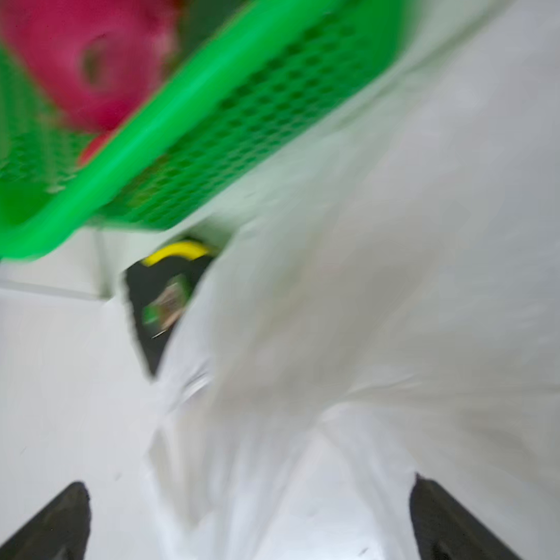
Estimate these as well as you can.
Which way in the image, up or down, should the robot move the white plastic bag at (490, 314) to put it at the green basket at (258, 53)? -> Up.
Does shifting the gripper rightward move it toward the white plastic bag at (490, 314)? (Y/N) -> Y.
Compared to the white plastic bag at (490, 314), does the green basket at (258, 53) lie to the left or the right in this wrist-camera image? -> Left.
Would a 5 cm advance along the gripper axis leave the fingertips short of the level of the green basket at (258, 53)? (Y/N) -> Y.
